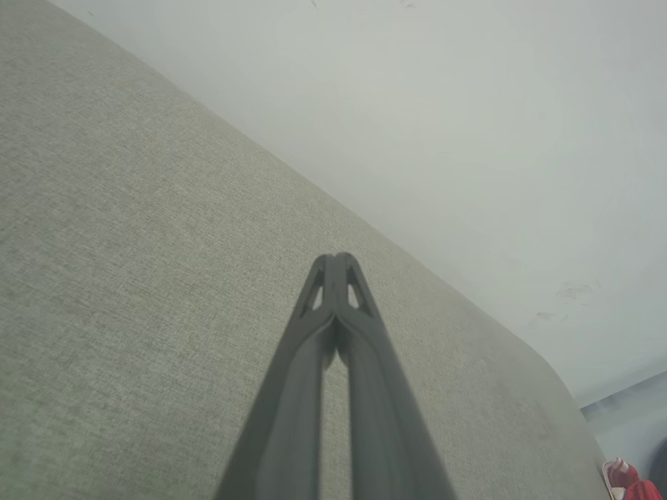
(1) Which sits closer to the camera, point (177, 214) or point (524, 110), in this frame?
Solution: Point (177, 214)
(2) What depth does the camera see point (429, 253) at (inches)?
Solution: 29.1 inches
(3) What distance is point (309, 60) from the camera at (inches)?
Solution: 21.3 inches
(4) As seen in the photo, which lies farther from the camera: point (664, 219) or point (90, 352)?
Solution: Point (664, 219)
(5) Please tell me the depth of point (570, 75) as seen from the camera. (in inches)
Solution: 20.6 inches
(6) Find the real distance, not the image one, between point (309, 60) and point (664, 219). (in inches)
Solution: 30.9 inches
